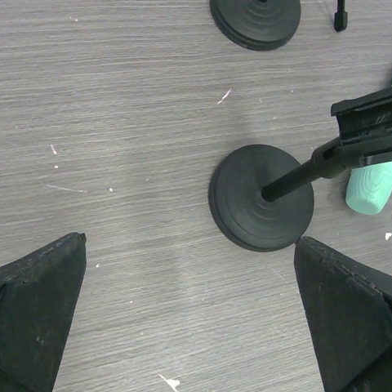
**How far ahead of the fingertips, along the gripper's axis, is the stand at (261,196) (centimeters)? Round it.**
14

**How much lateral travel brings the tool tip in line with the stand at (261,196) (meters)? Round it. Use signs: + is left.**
-0.07

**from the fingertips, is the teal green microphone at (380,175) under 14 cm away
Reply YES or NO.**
NO

